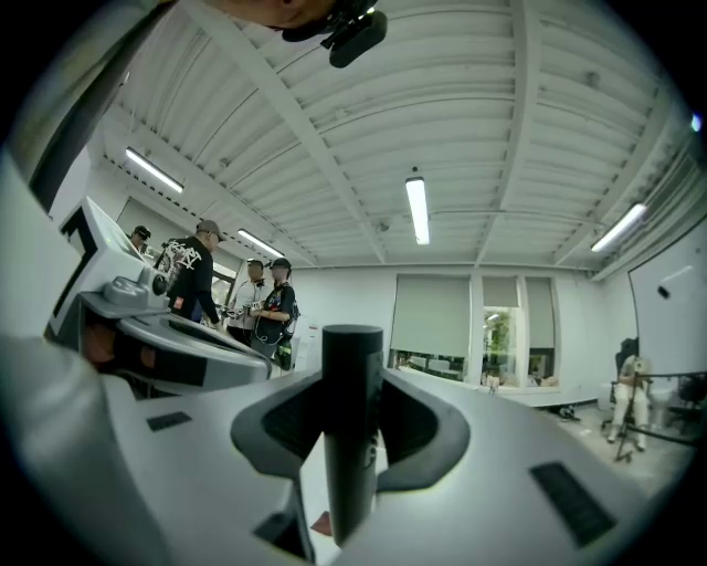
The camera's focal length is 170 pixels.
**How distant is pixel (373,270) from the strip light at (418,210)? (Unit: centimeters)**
219.9 centimeters

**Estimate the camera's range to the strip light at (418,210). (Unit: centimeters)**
It's roughly 174.4 centimeters from the lens.

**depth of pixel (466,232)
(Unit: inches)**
Its depth is about 93.0 inches.

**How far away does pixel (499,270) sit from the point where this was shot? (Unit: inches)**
Depth: 105.8 inches.

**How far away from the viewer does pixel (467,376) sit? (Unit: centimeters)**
It's 243.1 centimeters away.

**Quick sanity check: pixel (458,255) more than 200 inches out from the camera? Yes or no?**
no

